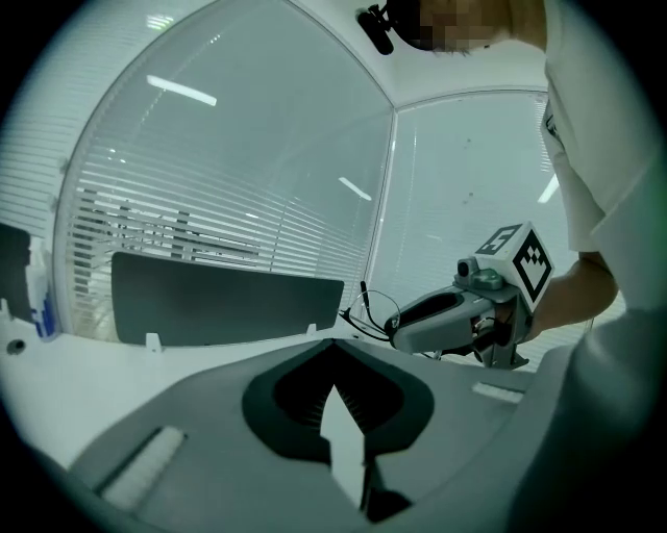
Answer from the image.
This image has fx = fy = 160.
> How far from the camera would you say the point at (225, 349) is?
Approx. 38.6 centimeters
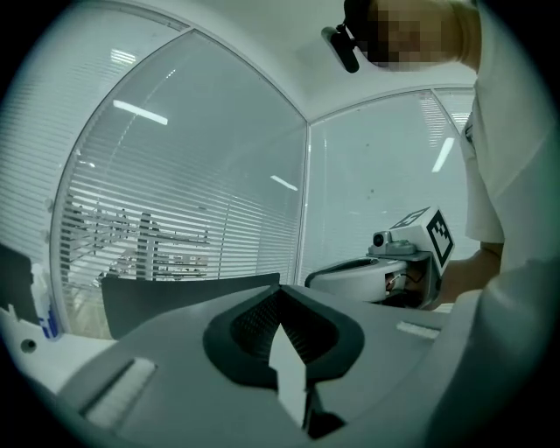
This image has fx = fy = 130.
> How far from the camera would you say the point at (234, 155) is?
Approx. 57.1 centimeters
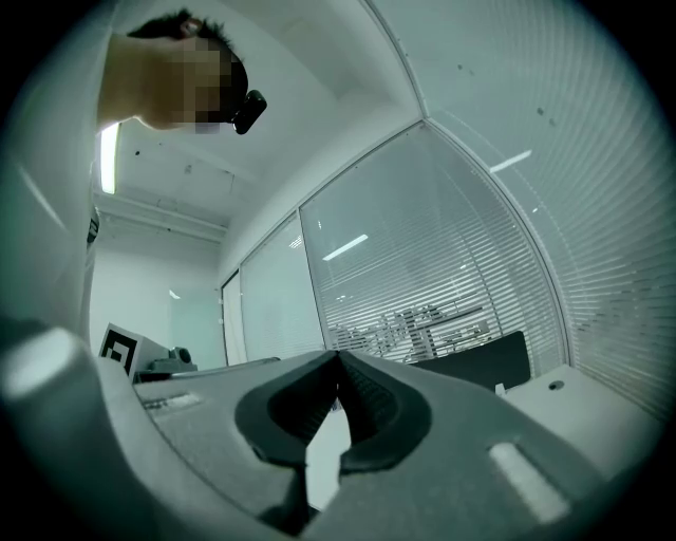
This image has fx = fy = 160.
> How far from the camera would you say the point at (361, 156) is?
Approx. 102.3 centimeters
